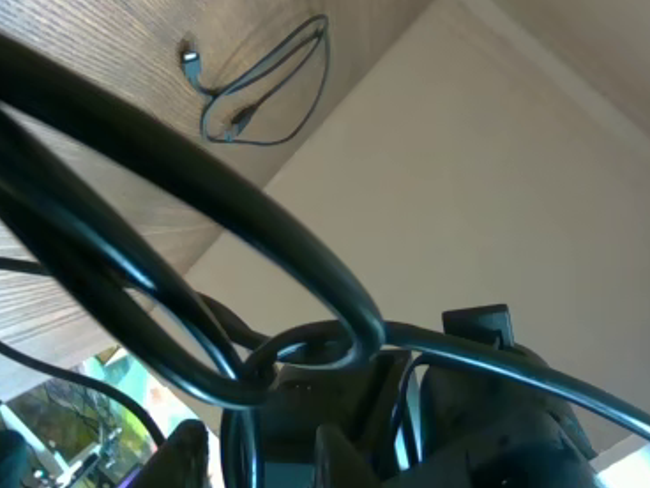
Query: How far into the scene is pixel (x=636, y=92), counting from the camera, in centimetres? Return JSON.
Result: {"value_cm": 76.7}
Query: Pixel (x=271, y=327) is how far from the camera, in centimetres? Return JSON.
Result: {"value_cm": 90.9}
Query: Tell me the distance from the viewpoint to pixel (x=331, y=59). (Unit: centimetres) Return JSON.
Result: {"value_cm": 63.5}
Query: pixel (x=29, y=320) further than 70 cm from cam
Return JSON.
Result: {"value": false}
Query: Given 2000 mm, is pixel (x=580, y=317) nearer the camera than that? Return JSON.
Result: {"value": true}
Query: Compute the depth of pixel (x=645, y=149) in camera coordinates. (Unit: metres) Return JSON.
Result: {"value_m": 0.837}
